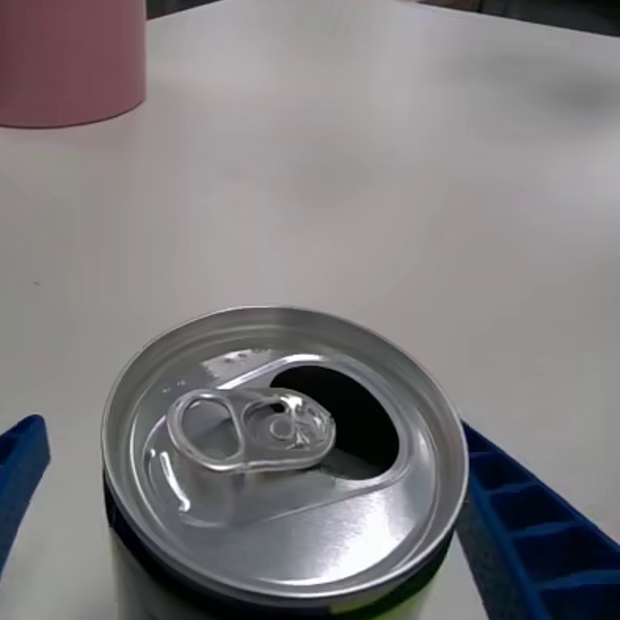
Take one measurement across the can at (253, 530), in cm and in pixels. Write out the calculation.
Physical size ≈ 4.5 cm
Endpoints: (110, 530), (452, 530)
Apparent size = 452 − 110 = 342 px
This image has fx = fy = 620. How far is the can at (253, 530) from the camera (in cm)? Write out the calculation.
Depth = focal length × physical size / apparent size = 620 × 4.5 / 342 = 8.2 cm
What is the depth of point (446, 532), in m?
0.08
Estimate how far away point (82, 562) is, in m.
0.17
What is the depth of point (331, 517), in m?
0.08
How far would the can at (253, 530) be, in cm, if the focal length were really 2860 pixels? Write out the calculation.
Depth = focal length × physical size / apparent size = 2860 × 4.5 / 342 = 37.6 cm
